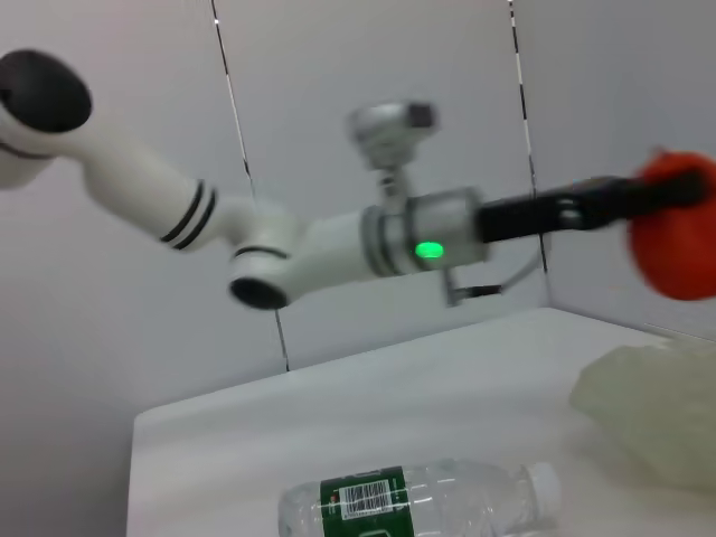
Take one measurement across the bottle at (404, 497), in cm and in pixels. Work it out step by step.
True size ≈ 17.7 cm
Edges: (282, 497), (559, 497)
Apparent size = 559 - 282 = 277 px
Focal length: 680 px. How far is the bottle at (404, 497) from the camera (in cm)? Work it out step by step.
Depth = focal length * true size / apparent size = 680 * 17.7 / 277 = 43.5 cm
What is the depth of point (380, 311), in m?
0.97
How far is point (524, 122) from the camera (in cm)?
98.2
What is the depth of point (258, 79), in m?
0.87
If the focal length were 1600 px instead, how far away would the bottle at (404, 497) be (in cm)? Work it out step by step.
Depth = focal length * true size / apparent size = 1600 * 17.7 / 277 = 102.2 cm
